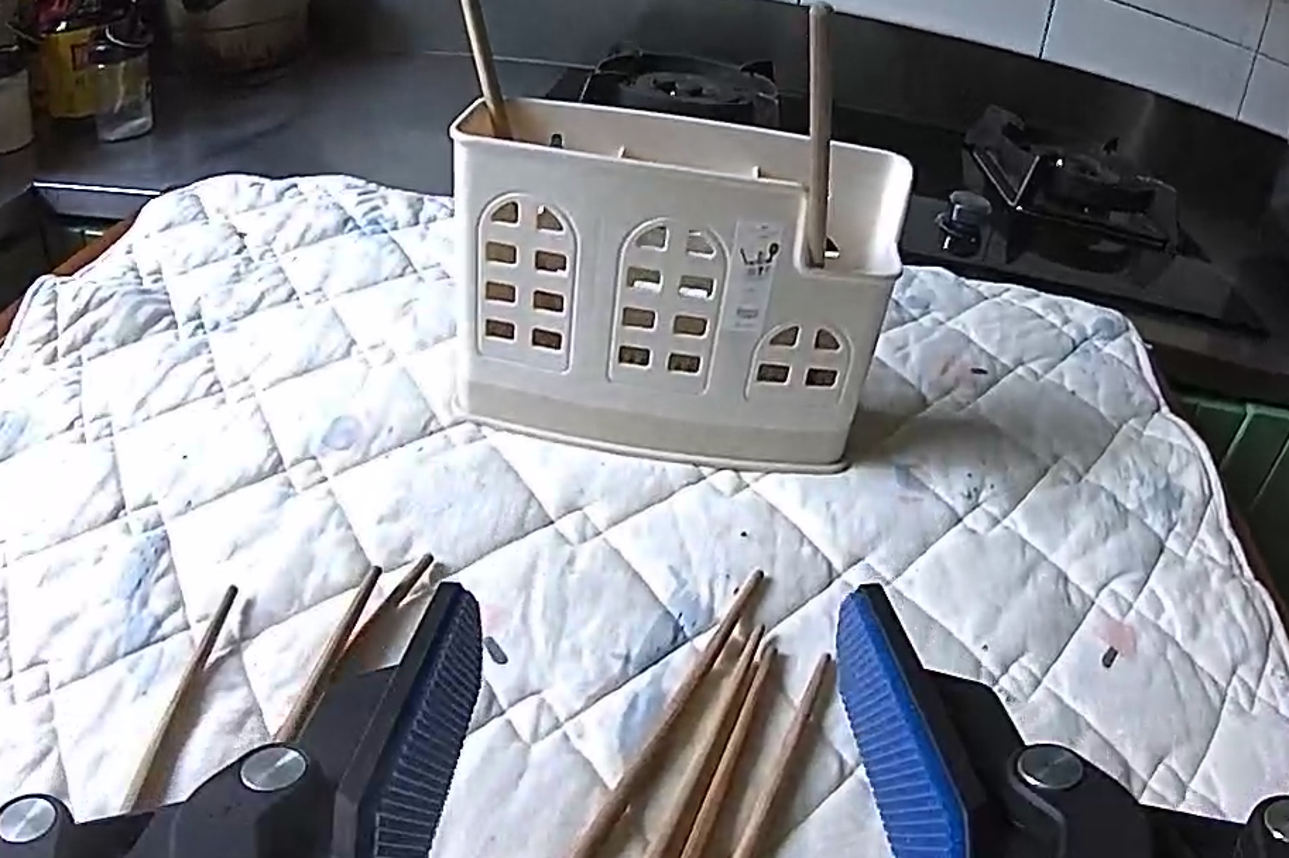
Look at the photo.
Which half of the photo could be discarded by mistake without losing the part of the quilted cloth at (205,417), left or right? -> right
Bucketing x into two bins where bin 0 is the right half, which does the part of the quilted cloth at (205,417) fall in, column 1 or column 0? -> column 1
